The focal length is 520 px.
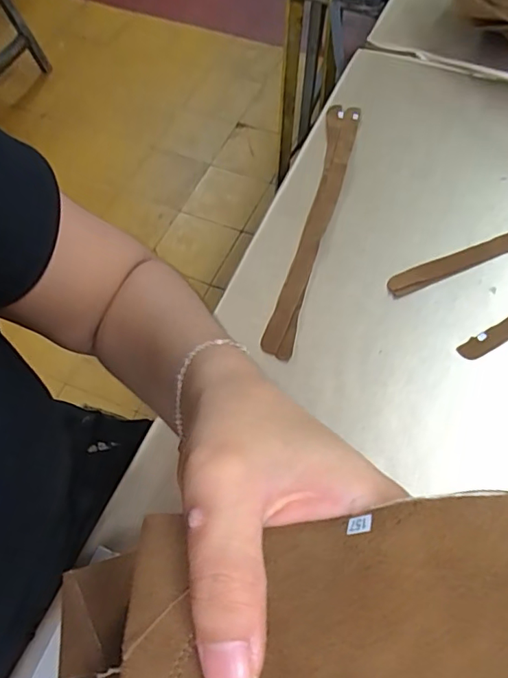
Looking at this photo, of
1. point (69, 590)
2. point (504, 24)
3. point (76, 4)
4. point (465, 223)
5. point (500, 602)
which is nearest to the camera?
point (500, 602)

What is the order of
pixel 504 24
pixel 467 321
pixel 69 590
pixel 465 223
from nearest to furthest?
pixel 69 590 < pixel 467 321 < pixel 465 223 < pixel 504 24

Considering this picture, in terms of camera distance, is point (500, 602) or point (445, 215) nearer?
point (500, 602)

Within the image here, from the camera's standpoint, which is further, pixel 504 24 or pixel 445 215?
pixel 504 24

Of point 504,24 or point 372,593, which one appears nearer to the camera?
point 372,593

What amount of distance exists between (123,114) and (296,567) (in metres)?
1.88

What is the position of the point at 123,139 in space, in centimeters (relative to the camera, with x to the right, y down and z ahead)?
(-40.2, -60.3, 177.9)

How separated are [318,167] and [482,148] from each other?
17.8 centimetres

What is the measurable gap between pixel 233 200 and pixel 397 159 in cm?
100.4

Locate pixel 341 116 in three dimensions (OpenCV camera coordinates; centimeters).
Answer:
(10.1, -23.8, 60.9)

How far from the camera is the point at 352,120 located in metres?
0.61

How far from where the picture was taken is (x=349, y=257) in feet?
1.66

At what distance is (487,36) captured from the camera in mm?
637

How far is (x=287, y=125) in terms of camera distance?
4.440 feet

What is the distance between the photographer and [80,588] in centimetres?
33.0

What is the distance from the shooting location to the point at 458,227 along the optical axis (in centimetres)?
50.9

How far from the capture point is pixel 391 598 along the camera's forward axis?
117 millimetres

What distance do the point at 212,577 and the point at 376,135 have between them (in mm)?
566

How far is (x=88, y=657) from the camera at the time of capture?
1.023 feet

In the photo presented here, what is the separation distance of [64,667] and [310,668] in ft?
0.88

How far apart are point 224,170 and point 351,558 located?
1576mm

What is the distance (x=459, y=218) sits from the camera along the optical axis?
51.6 cm

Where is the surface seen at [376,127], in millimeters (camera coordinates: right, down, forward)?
(139, -226, 602)
